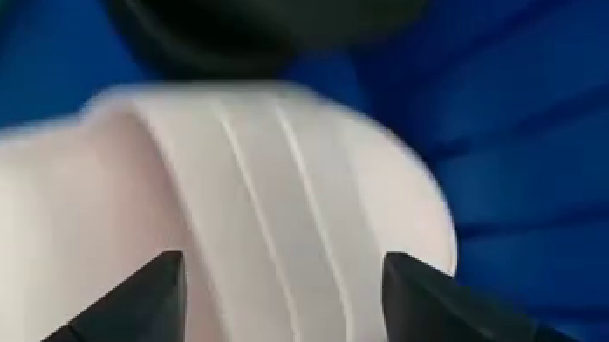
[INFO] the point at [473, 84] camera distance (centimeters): 21.7
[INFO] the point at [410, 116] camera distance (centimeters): 24.3
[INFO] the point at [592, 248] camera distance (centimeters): 19.4
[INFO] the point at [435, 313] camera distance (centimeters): 8.8
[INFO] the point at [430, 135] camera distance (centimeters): 23.7
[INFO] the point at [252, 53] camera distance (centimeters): 20.9
